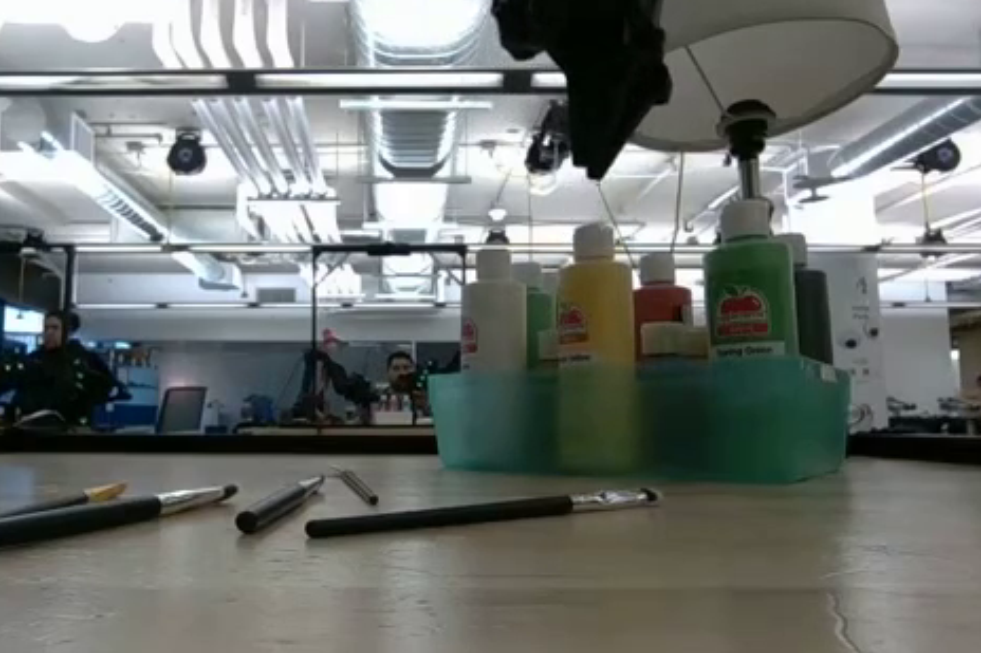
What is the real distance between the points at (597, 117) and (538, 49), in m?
0.102
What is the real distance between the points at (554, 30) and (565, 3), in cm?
9.9
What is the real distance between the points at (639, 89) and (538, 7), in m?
0.128
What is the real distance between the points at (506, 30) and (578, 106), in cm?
8.4
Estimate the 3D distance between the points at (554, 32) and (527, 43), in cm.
2.0
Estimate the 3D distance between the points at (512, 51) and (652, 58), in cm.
10.4
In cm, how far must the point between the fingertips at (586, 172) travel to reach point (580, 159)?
2.5
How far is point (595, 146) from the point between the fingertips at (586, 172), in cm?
3.1
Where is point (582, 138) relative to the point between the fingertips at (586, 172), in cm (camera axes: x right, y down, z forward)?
-1.0, -1.5, -2.7
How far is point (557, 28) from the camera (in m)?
0.485
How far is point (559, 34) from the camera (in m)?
0.495
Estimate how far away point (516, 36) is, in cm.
48.9
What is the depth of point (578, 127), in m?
0.452
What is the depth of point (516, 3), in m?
0.459
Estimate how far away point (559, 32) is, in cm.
49.2
